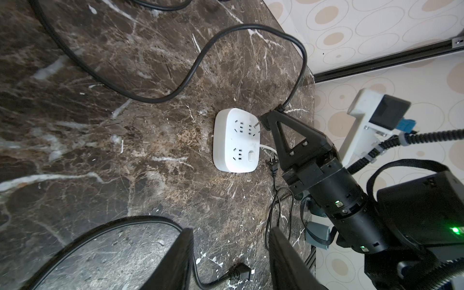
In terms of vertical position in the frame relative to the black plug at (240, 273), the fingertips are further up.
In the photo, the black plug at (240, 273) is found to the right of the gripper.
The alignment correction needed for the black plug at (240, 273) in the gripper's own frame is 0.8 inches right and 9.2 inches down.
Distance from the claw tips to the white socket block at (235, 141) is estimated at 6.7 inches.
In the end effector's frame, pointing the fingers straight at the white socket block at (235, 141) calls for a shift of 0.4 inches right and 0.9 inches down.
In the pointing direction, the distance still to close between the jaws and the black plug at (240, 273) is 3.9 inches.
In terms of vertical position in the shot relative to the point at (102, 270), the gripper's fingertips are further up.
